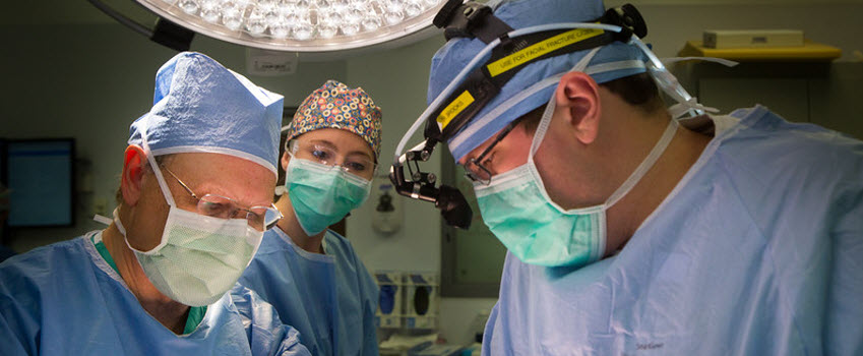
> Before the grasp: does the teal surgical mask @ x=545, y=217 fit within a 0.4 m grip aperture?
Yes.
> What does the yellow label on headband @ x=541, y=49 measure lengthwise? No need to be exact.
0.11 m.
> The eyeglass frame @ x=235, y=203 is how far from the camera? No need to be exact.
0.90 m.
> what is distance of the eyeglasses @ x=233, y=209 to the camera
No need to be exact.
0.91 m.
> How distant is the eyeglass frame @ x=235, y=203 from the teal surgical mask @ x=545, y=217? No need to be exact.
0.33 m.
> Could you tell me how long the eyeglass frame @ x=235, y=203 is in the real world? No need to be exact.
0.14 m.
